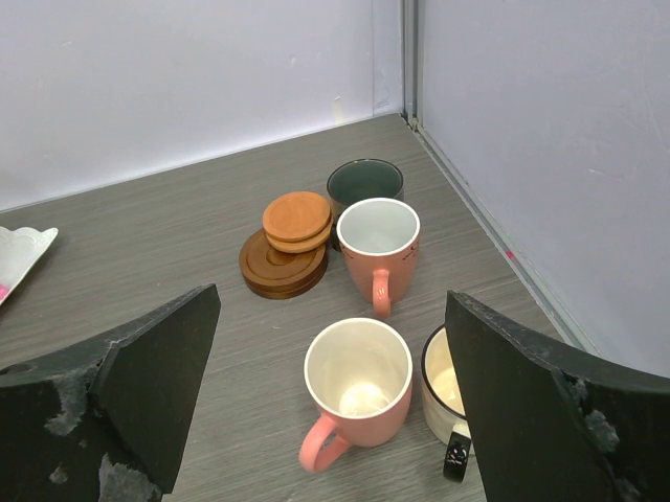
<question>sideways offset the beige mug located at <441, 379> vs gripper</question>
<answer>3.7 inches to the right</answer>
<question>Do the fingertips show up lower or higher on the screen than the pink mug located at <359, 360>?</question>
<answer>higher</answer>
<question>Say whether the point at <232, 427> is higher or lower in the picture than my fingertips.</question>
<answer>lower</answer>
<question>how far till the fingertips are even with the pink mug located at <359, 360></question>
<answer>2.9 inches</answer>
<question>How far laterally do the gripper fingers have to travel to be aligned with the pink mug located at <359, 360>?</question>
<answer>0.9 inches to the right</answer>
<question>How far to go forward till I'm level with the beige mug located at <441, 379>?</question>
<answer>2.5 inches</answer>
